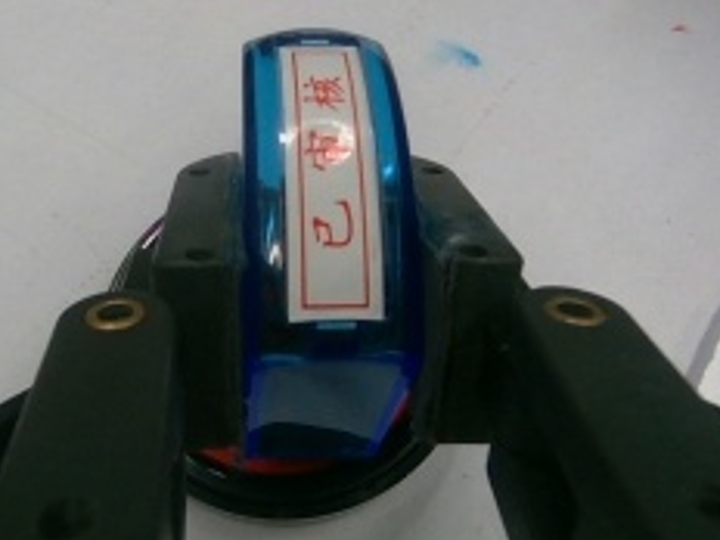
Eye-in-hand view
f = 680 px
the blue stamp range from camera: 8.7 cm.
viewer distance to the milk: Not in this picture.
